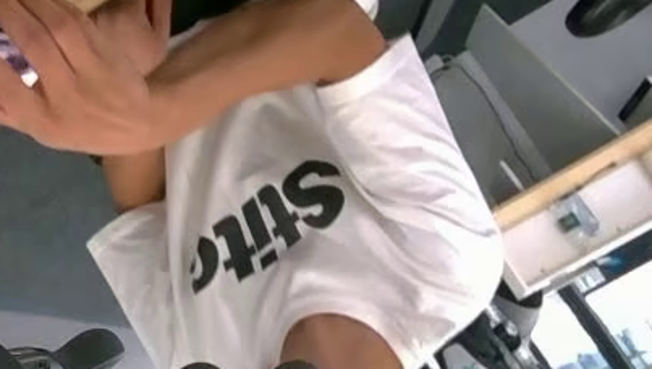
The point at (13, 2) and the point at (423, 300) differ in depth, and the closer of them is the point at (13, 2).
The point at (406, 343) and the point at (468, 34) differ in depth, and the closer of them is the point at (406, 343).
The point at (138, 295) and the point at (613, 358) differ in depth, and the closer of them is the point at (138, 295).
